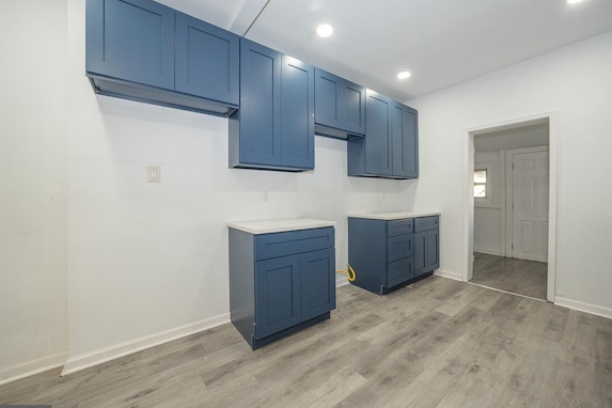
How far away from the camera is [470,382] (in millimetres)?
1434

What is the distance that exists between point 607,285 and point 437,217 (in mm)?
1661

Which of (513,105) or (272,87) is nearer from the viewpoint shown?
(272,87)

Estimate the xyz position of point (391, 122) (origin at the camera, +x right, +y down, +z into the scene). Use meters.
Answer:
(1.18, -1.11, 3.16)

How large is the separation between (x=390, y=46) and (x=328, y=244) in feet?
6.73

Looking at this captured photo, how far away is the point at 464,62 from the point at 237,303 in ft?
11.4

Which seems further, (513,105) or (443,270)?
(443,270)

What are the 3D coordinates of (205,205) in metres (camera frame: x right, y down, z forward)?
(-0.88, 0.01, 2.19)

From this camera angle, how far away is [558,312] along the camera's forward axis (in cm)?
220

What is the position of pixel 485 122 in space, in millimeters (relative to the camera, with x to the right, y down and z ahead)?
(2261, -1023, 2841)

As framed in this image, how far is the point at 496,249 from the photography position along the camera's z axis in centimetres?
457

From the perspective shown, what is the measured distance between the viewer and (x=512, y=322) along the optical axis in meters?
2.08

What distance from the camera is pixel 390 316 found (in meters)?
2.28

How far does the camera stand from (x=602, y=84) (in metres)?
2.06

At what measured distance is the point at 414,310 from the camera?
93.6 inches

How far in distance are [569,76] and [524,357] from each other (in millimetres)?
2688

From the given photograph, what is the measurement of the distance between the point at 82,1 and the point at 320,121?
6.33ft

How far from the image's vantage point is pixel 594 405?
1223mm

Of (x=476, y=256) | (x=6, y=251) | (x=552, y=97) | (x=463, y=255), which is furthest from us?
(x=476, y=256)

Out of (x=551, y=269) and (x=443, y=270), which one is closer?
(x=551, y=269)

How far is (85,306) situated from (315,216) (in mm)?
2066

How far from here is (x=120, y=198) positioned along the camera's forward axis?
187 centimetres

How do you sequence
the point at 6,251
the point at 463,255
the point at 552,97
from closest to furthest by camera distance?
the point at 6,251, the point at 552,97, the point at 463,255
